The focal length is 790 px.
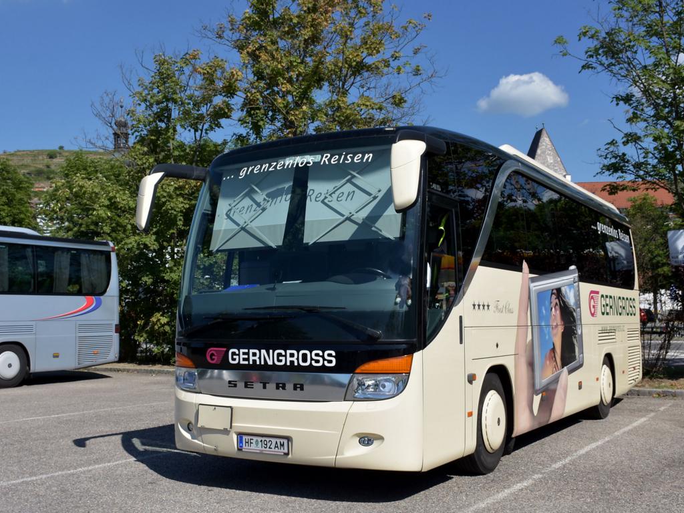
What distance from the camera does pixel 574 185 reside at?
11.8 metres

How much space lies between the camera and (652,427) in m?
10.8

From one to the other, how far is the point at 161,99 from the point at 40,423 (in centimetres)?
1252

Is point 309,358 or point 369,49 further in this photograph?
point 369,49

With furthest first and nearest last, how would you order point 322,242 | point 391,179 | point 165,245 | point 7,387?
point 165,245 > point 7,387 > point 322,242 > point 391,179

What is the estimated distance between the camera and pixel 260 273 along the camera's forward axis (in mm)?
6803

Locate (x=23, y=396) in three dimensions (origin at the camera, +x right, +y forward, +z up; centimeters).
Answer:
(-614, 1522, -270)

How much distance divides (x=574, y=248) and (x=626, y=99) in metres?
7.42

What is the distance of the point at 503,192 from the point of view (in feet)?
26.8

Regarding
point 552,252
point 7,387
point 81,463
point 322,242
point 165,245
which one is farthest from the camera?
point 165,245

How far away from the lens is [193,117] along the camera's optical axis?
21758 millimetres

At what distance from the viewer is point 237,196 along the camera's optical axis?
7.34 m

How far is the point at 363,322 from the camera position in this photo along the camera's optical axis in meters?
6.16

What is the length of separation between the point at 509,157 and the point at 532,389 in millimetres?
2490

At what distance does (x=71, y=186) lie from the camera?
2171cm

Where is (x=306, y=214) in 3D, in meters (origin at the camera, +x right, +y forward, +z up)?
(-0.31, 6.87, 0.37)

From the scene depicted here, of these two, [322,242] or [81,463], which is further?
[81,463]

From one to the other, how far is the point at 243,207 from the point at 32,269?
466 inches

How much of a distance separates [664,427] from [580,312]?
2.01m

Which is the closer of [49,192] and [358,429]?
[358,429]

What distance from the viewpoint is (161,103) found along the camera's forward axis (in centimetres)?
2164

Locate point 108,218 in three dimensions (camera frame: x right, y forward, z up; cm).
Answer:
(-622, 2104, 102)

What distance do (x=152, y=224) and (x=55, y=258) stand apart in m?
3.22
